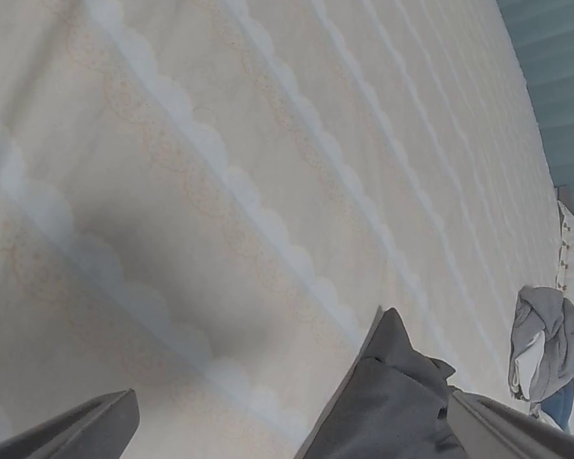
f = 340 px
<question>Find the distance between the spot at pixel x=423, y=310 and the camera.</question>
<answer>Its depth is about 297 mm.</answer>
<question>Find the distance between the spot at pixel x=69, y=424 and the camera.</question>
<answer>Its depth is about 67 mm.</answer>
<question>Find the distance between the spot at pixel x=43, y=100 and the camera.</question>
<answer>Its depth is about 113 mm.</answer>
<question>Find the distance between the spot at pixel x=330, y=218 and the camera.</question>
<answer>Its depth is about 220 mm.</answer>
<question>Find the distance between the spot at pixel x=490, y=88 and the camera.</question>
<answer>Its depth is about 550 mm.</answer>
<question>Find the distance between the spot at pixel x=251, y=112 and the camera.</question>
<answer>Its depth is about 184 mm.</answer>
